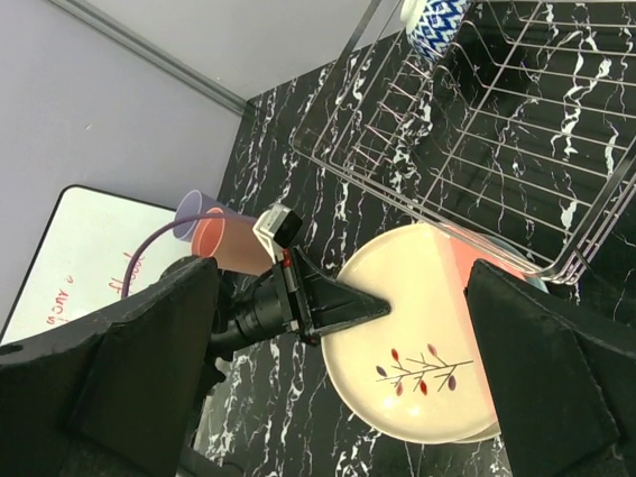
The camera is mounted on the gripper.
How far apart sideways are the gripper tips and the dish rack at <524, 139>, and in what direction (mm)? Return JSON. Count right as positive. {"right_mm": 204}
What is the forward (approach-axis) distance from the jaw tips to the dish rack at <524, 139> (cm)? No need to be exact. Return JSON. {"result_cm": 29}
